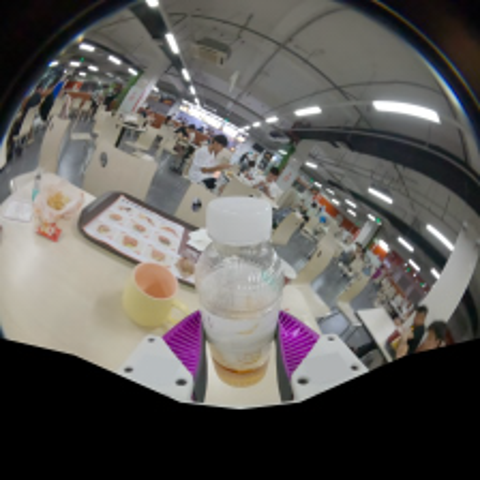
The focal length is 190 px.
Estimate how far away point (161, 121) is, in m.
4.935
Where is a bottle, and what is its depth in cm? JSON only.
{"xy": [238, 277], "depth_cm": 9.3}
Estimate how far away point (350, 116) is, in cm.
321.0
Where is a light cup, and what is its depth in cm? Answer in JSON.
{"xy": [148, 298], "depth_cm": 25.3}
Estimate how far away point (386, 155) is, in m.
2.511
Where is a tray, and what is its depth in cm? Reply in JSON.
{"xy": [99, 206], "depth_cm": 42.9}
